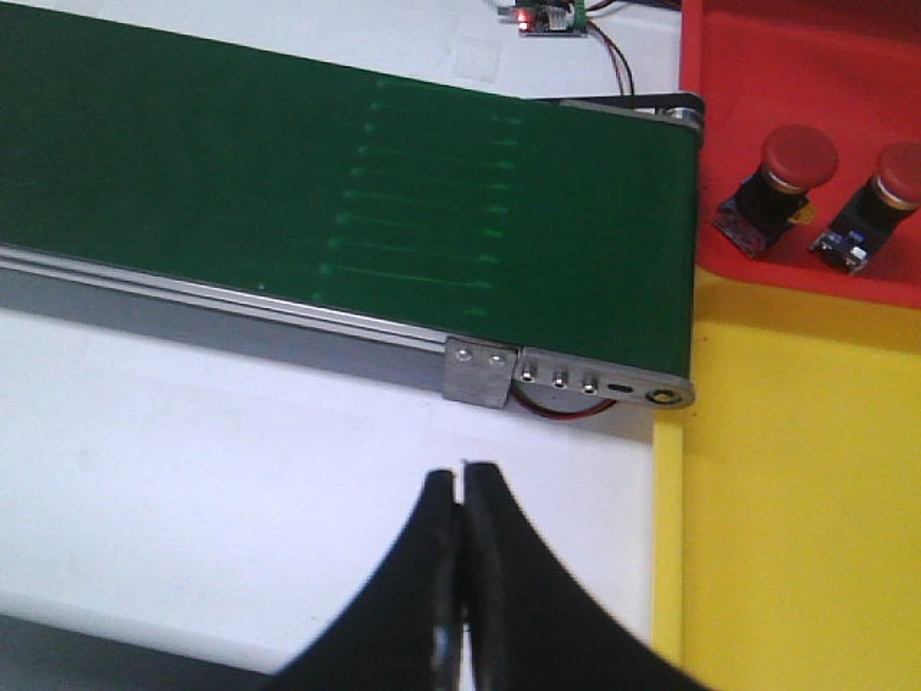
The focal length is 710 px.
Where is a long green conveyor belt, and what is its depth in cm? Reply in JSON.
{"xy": [360, 202], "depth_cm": 34.9}
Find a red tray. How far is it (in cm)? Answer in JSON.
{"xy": [826, 65], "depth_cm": 50.1}
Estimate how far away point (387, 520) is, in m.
0.348
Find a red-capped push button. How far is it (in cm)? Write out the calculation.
Position in the image: (797, 151)
Edge pixels: (763, 157), (836, 157)
Apparent size = 836 - 763 = 73 px
True size ≈ 3.6 cm
Distance from the camera = focal length × true size / apparent size = 710 × 3.6 / 73 = 35.0 cm
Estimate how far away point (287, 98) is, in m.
0.376
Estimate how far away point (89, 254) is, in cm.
32.6
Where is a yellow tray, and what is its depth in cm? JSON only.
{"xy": [787, 490], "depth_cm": 36.4}
